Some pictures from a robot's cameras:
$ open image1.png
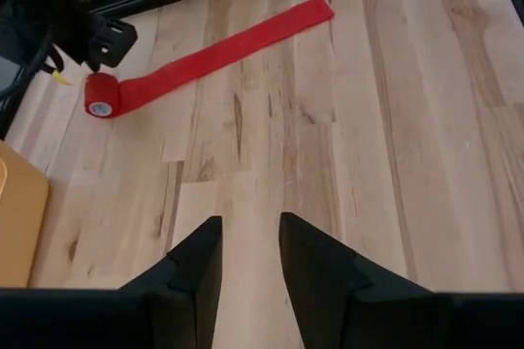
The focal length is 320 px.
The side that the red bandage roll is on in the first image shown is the left.
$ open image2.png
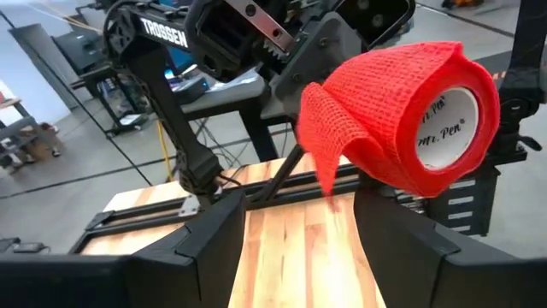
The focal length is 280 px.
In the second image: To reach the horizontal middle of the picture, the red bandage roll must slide left.
